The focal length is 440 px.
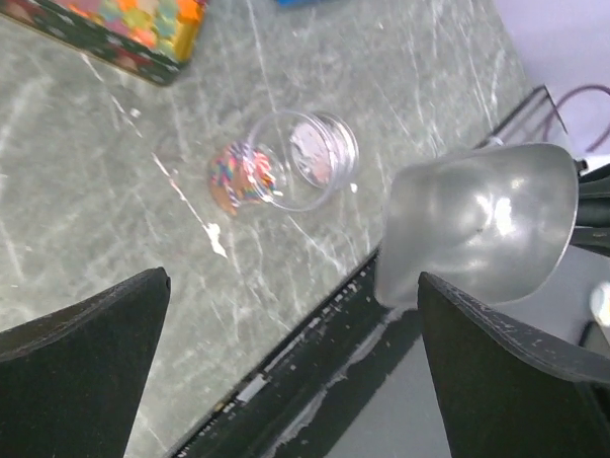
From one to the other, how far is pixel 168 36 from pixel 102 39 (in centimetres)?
6.8

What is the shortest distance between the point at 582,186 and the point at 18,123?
394 millimetres

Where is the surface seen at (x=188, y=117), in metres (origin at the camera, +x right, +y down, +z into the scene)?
(-0.109, -0.105, 0.411)

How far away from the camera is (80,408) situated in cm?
9.4

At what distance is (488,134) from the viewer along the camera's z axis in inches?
25.46

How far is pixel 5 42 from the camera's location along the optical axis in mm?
340

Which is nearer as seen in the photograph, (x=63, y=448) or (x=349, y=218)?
(x=63, y=448)

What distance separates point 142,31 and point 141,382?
35.2cm

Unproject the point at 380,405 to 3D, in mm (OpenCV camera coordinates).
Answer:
(86, 200, 493)

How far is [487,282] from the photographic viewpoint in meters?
0.216

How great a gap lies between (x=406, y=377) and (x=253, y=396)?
0.197 meters

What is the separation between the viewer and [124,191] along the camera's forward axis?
376 mm

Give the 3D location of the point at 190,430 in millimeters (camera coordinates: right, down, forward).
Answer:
(-103, 182, 394)

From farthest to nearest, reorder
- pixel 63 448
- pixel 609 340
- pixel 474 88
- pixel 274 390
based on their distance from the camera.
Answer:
pixel 609 340 → pixel 474 88 → pixel 274 390 → pixel 63 448

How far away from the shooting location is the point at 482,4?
2.192 ft

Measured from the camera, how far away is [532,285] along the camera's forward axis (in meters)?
0.220

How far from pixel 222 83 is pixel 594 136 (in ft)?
2.131

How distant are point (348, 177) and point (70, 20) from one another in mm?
302

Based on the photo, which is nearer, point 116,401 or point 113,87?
point 116,401

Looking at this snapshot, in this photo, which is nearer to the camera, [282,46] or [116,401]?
[116,401]

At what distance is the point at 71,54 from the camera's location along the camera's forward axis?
1.191 ft

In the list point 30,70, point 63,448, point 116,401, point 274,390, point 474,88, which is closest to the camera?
point 63,448

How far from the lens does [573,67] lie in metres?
0.689
